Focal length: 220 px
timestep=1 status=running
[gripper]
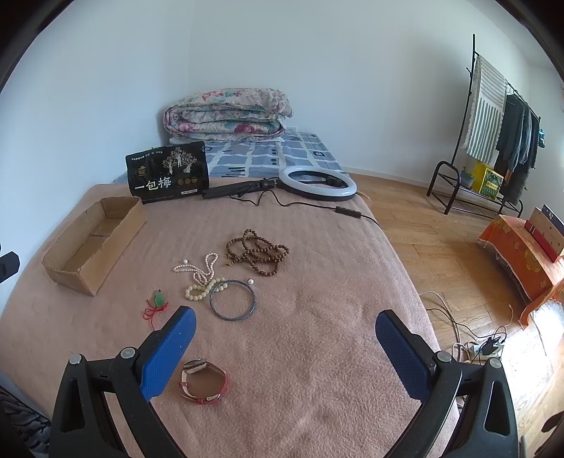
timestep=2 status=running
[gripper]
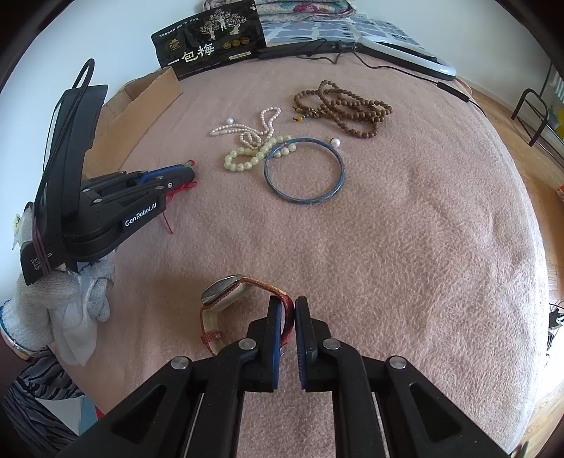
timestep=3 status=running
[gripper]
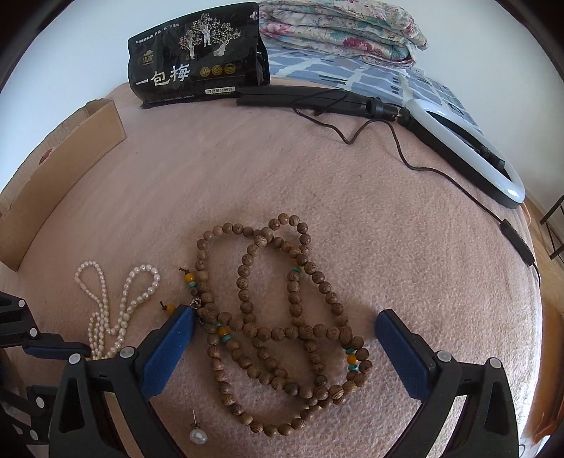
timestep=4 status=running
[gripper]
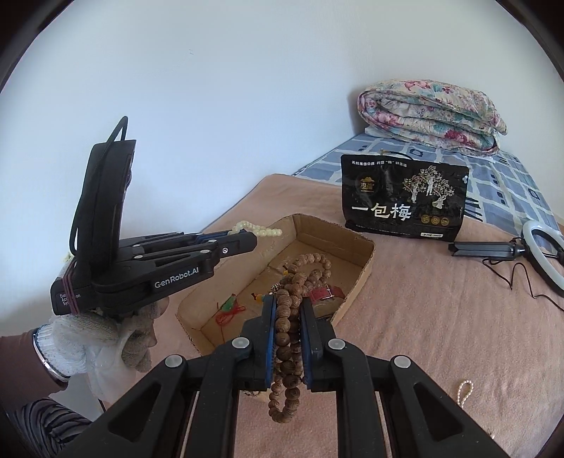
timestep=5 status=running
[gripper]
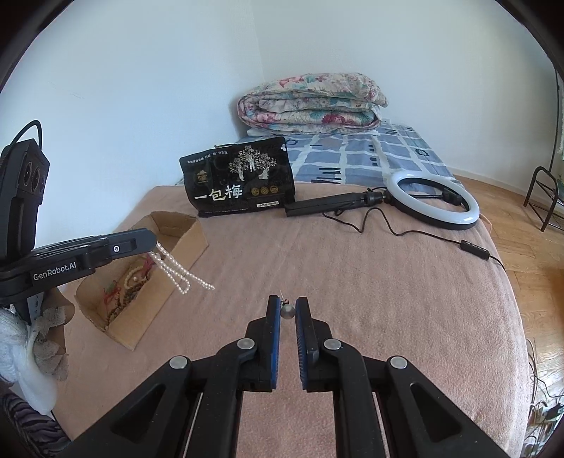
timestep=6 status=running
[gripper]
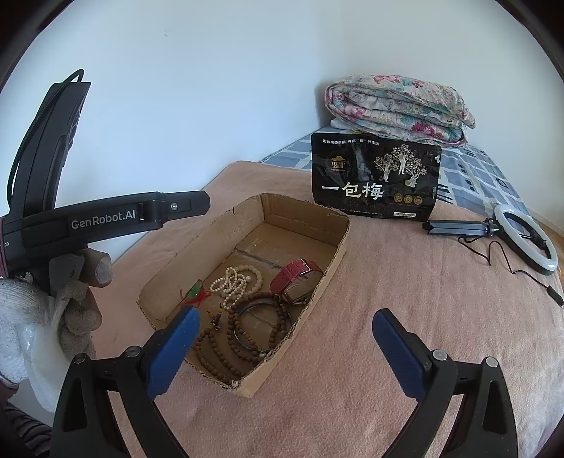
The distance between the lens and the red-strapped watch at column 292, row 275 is 23 cm.
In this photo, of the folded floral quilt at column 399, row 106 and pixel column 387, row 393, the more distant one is the folded floral quilt at column 399, row 106.
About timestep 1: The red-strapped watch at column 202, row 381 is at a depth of 21 cm.
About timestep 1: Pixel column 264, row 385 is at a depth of 22 cm.
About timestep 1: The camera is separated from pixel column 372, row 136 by 156 cm.
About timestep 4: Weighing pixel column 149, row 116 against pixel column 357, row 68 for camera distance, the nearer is pixel column 149, row 116.
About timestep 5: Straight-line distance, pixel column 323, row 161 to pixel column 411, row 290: 55 cm.
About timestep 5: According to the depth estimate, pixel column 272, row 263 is 35 cm from the camera.
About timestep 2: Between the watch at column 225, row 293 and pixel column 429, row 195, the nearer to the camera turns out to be the watch at column 225, row 293.
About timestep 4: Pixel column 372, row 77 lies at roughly 98 cm from the camera.
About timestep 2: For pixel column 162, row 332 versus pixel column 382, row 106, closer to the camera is pixel column 162, row 332.
